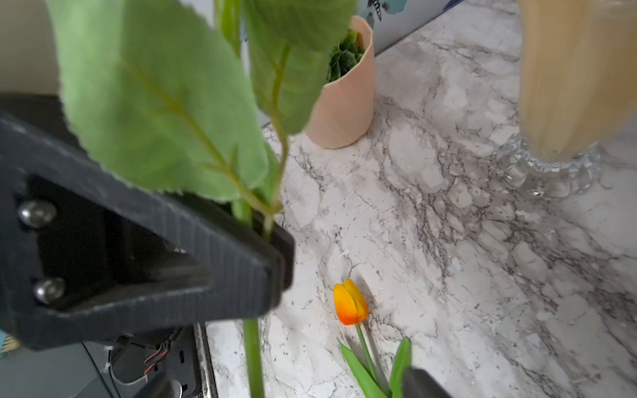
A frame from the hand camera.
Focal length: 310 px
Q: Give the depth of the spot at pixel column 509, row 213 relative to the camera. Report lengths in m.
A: About 0.363 m.
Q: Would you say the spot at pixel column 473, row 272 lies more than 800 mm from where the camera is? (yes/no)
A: No.
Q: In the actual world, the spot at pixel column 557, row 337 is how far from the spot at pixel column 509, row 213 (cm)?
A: About 12.0 cm.
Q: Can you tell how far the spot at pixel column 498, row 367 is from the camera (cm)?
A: About 29.5 cm.
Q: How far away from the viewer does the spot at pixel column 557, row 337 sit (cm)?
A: About 29.7 cm.
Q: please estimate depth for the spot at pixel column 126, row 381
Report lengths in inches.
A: About 14.5 in.
